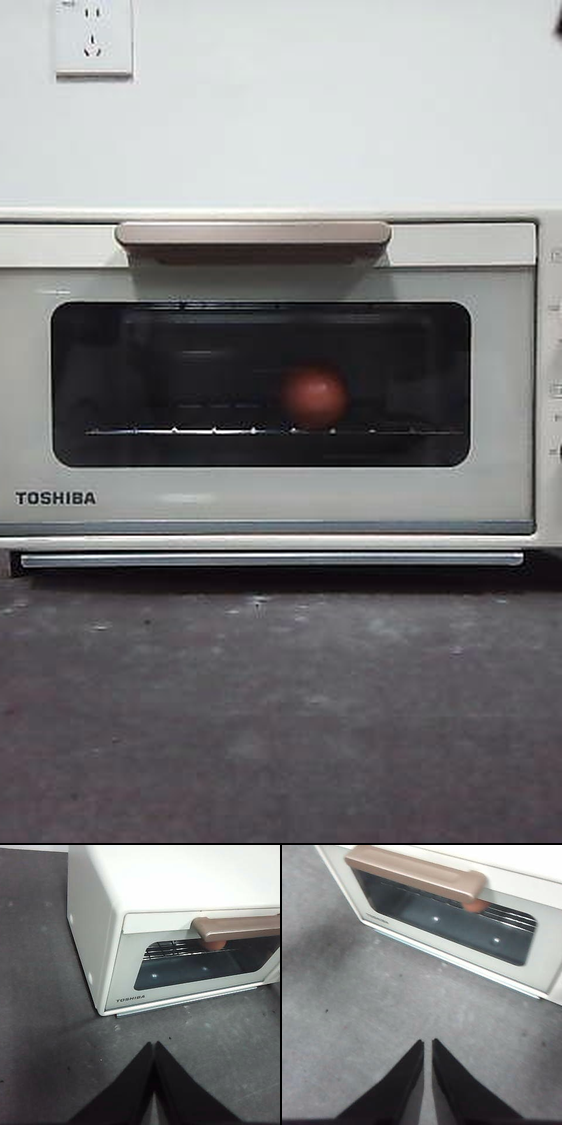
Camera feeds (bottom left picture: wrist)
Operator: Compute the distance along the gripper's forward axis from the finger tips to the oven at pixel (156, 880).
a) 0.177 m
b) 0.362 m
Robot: a
